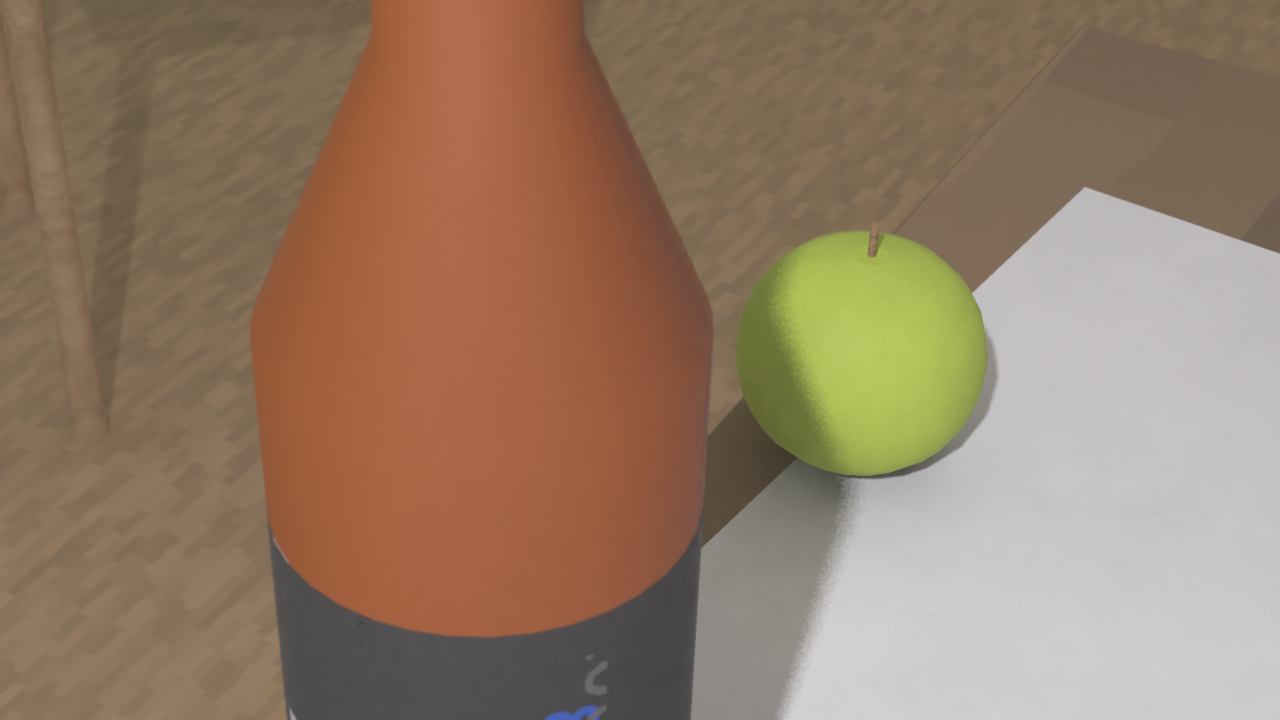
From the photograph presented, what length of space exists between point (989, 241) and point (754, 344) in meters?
0.17

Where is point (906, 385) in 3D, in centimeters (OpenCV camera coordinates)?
(7.3, 0.7, 56.3)

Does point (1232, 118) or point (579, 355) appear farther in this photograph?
point (1232, 118)

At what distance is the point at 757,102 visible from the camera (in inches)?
86.63

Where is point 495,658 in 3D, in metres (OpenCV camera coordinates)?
(-0.023, 0.048, 0.329)

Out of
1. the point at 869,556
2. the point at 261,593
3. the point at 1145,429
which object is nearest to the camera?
the point at 869,556

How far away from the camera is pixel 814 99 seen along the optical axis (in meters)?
2.21

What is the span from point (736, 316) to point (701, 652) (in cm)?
133.0

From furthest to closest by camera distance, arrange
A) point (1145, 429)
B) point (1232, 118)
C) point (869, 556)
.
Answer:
point (1232, 118)
point (1145, 429)
point (869, 556)

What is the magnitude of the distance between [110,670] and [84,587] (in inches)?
3.77

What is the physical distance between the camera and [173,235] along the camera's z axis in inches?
76.70

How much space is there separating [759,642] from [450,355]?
261 mm

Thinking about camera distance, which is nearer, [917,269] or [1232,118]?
[917,269]

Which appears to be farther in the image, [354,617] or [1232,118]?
[1232,118]

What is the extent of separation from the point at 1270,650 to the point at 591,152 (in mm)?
320

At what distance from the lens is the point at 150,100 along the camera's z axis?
2165mm

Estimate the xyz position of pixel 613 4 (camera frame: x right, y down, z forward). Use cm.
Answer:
(-3.1, -41.5, 238.7)

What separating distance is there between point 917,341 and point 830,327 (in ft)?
0.08

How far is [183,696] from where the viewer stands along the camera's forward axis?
4.759 ft

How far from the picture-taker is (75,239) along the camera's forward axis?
157.7 cm

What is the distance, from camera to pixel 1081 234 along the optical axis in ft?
2.36

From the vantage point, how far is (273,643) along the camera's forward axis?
4.912 ft

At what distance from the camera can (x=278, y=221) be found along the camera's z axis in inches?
77.73
